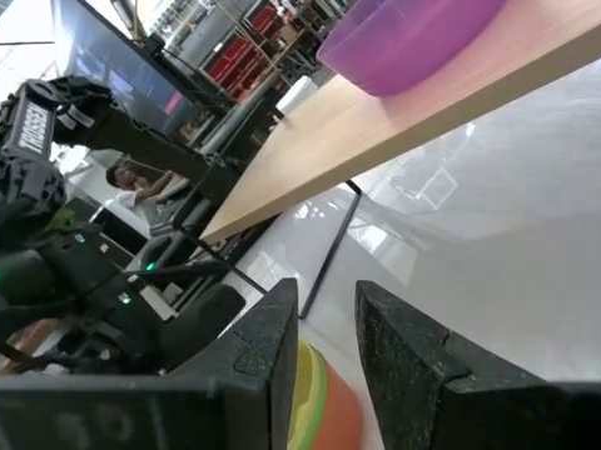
Question: Tell me the distance from the camera to the surface at column 264, row 365. Round it.
Answer: Roughly 6 cm.

Question: What's the range from the camera to the surface at column 194, row 123? Round it.
Answer: Roughly 124 cm.

Question: In three-dimensional space, how far apart are the surface at column 264, row 365 and the surface at column 575, row 360? Round it.
Answer: Roughly 22 cm.

Question: What's the length of the vector from the surface at column 194, row 123 to the surface at column 462, row 299? Round it.
Answer: Roughly 110 cm.

Question: How far would I have to move to get from the surface at column 438, row 199 to the surface at column 555, row 26 in a straight line? Round it.
Answer: Roughly 25 cm.

Question: Looking at this photo, what's the depth of the surface at column 438, row 199? Round it.
Answer: Roughly 40 cm.

Question: For the surface at column 555, row 26 and the surface at column 462, row 299, which is farther from the camera?
Answer: The surface at column 462, row 299.

